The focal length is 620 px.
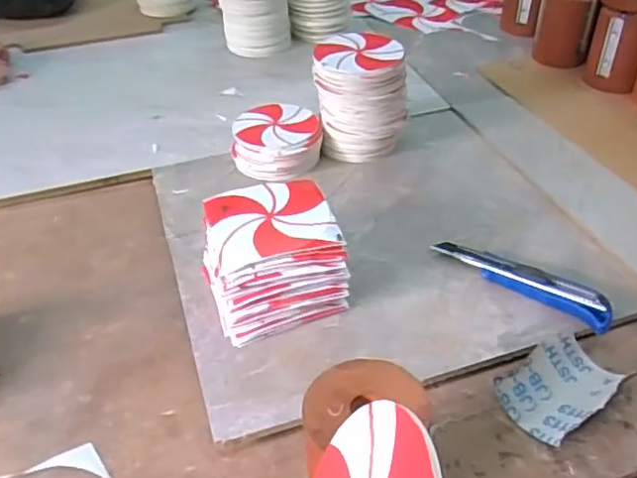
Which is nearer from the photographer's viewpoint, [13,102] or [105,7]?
[13,102]

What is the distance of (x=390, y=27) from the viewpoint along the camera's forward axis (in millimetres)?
1043

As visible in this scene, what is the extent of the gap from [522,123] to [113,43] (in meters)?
0.660

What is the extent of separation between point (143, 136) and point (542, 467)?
0.603 m

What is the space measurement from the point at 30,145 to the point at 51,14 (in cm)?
38.0

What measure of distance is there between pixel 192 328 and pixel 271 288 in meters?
0.090

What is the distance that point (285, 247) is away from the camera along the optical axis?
506 mm

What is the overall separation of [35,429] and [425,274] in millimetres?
354

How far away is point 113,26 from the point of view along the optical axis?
3.569ft

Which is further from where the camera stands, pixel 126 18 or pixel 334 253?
pixel 126 18

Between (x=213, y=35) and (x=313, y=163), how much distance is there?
1.385 ft

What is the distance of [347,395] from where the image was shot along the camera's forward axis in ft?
1.279

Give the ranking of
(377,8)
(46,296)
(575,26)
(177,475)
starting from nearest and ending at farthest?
(177,475), (46,296), (575,26), (377,8)

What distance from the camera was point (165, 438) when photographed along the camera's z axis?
48.4 cm

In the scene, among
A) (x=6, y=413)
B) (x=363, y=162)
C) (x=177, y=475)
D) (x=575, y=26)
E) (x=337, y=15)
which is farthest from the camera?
(x=337, y=15)

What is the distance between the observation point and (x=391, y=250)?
618 mm

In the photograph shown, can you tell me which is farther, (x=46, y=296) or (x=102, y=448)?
(x=46, y=296)

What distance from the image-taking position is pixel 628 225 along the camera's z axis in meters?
0.619

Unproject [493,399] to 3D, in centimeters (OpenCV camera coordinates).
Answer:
(13.9, 12.7, 49.0)

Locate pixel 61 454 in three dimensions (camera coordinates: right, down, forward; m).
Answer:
(-0.194, 0.163, 0.478)

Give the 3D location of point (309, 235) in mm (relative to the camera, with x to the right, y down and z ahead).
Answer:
(-7, -3, 514)

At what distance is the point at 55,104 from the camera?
2.854 feet

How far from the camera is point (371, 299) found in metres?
0.564
